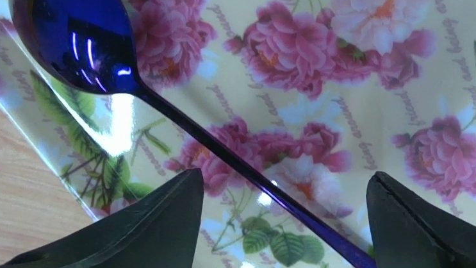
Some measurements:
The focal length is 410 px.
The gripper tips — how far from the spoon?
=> Looks like 85 mm.
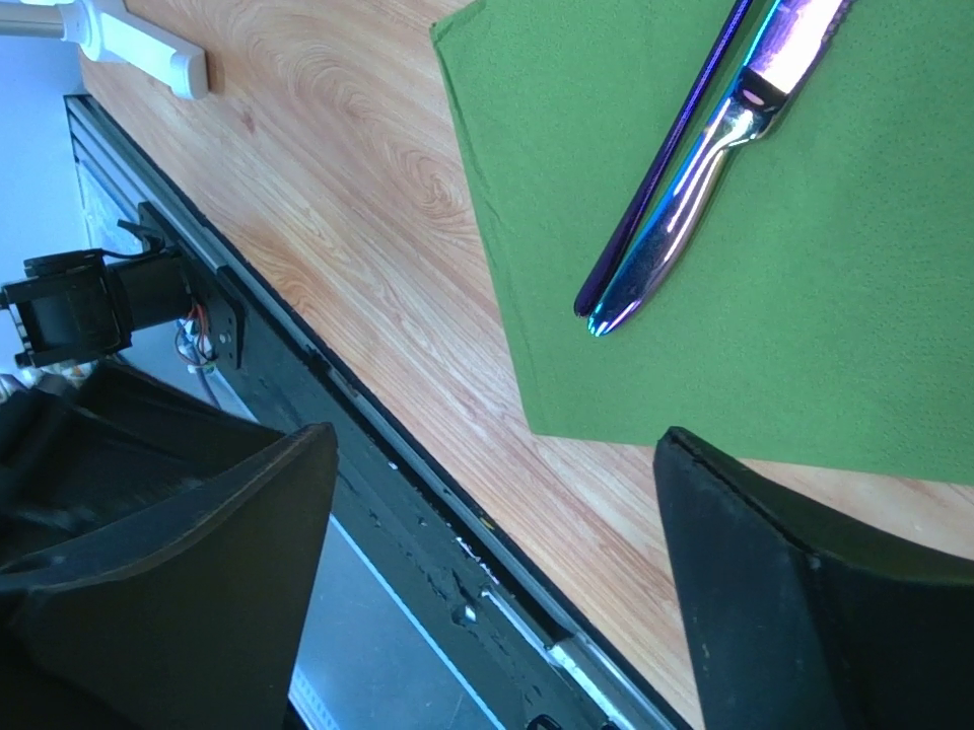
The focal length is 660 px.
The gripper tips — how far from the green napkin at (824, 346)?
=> Looks like 131 mm.
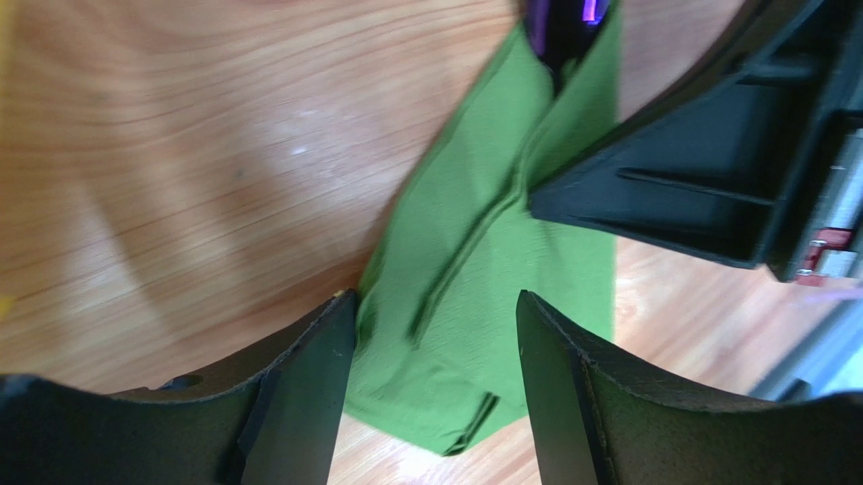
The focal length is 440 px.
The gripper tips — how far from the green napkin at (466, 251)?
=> Looks like 31 mm.
